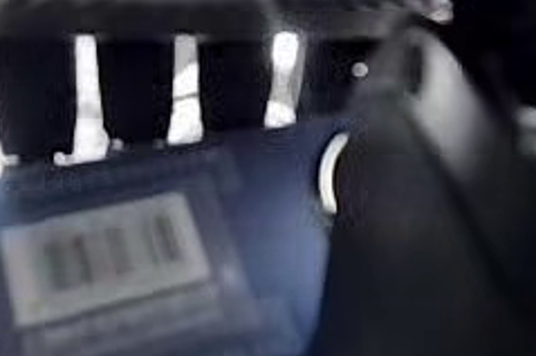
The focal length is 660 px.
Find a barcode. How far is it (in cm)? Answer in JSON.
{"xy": [79, 263], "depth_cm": 8.2}
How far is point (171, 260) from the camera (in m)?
0.08
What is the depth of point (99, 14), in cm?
6.6
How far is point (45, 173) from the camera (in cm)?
8.7
